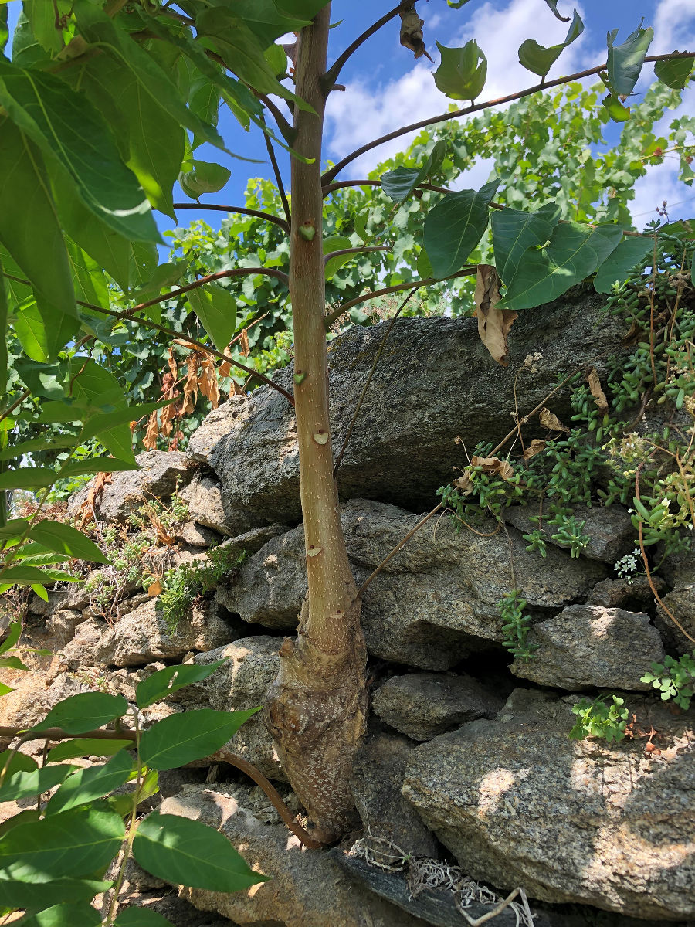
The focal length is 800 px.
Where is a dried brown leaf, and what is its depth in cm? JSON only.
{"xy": [492, 314], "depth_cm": 90.5}
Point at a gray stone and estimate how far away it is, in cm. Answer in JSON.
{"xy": [418, 398], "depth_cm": 113.5}
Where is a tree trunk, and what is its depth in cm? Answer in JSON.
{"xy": [329, 608], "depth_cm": 97.9}
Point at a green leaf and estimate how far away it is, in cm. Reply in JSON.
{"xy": [136, 125], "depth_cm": 54.0}
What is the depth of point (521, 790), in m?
0.875
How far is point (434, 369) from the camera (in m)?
1.135
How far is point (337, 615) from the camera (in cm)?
98.4
